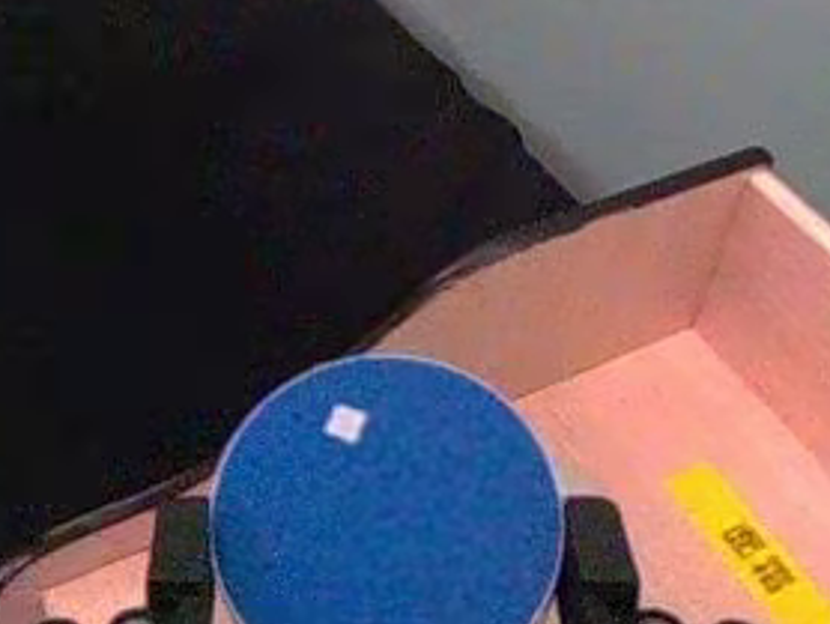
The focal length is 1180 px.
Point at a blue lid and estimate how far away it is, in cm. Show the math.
Location: (389, 529)
Opposite edges: (213, 525), (559, 525)
Apparent span = 559 - 213 = 346 px
True span ≈ 4.5 cm
Depth = focal length * true span / apparent span = 1180 * 4.5 / 346 = 15.3 cm
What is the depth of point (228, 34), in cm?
53.5
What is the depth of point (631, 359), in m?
0.293
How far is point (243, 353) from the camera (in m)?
0.399
